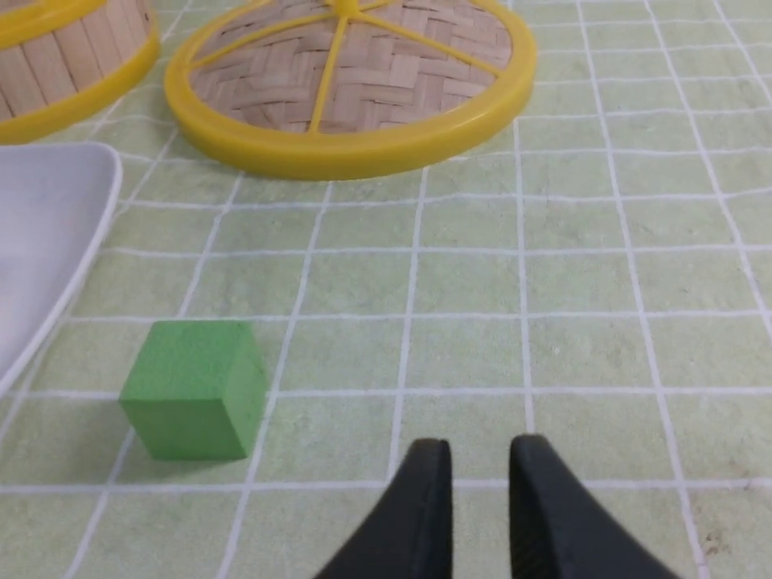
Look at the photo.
From which side should air be blown at the small green cube near (192,399) to move it toward the photo's middle, left or right?
Answer:
left
Which half of a non-mirrored copy of this photo contains the small green cube near (192,399), right or left?
Answer:
left
